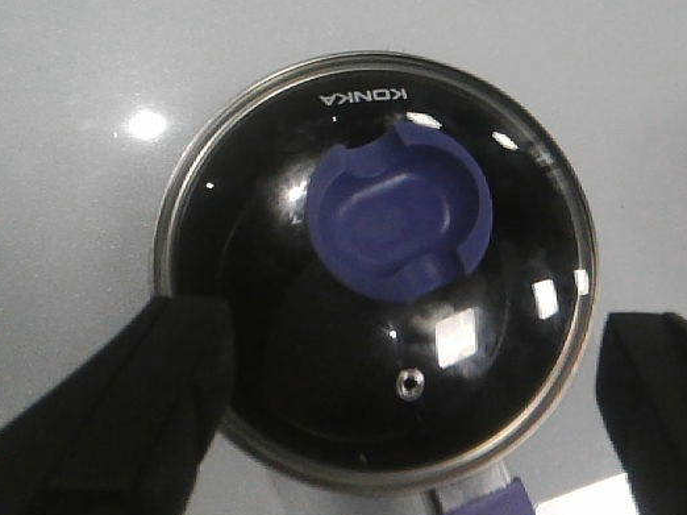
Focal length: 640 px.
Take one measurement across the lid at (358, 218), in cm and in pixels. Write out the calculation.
Actual size ≈ 17.2 cm
Edges: (284, 71), (482, 465)
Size in pixels = sqrt((482 - 284)^2 + (465 - 71)^2) = 441 px
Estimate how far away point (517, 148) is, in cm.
27.1
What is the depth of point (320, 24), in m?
0.381
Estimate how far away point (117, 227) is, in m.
0.331
